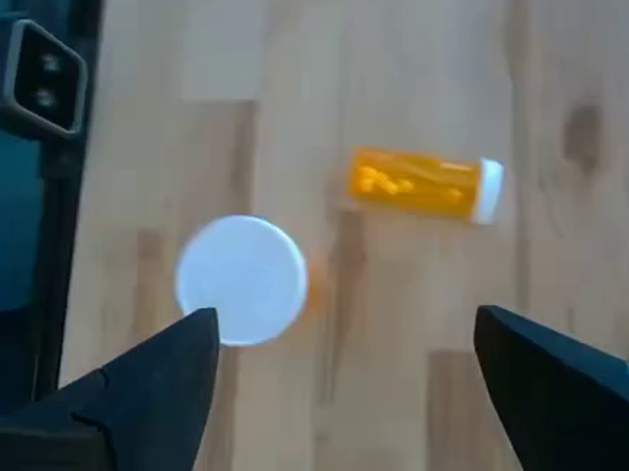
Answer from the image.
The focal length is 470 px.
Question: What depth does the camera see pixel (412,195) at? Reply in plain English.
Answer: 21.5 cm or so.

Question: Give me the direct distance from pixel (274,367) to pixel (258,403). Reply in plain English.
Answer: Just about 1.8 cm.

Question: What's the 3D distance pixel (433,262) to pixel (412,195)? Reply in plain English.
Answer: The distance is about 3.2 cm.

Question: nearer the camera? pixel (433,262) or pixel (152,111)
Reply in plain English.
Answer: The closer one is pixel (433,262).

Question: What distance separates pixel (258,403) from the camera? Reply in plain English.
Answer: Pixel (258,403) sits about 21.8 cm away.

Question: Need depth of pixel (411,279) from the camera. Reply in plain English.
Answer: 21.6 cm, roughly.

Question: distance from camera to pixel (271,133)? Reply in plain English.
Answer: 23.8 cm.

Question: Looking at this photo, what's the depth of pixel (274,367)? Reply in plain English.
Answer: 21.9 cm.

